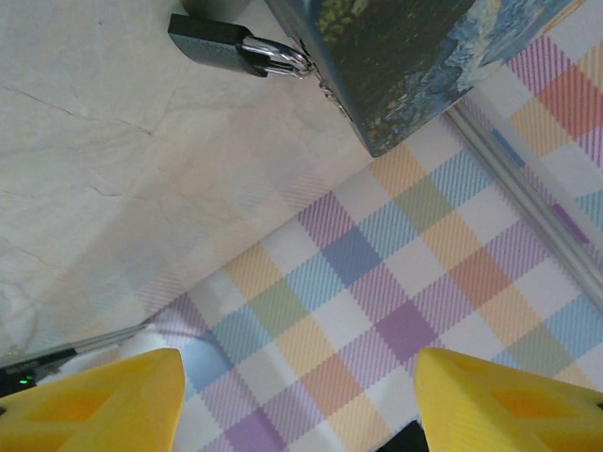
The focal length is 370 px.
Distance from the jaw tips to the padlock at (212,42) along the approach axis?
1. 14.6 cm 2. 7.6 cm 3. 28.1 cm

2.

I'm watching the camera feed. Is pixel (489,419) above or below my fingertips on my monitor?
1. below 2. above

1.

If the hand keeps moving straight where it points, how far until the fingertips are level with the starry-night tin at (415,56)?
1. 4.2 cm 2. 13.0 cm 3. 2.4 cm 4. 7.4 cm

1.

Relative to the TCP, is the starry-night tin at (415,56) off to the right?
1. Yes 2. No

1.

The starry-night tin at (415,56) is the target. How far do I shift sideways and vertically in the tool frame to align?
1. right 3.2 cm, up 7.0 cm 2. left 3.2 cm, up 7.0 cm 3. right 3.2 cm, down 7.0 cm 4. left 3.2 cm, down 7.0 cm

1.

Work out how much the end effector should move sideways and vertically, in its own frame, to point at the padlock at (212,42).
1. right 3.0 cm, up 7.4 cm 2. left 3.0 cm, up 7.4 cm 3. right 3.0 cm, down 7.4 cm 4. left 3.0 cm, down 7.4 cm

2.

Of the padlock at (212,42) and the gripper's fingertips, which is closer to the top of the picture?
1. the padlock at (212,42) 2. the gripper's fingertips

1.

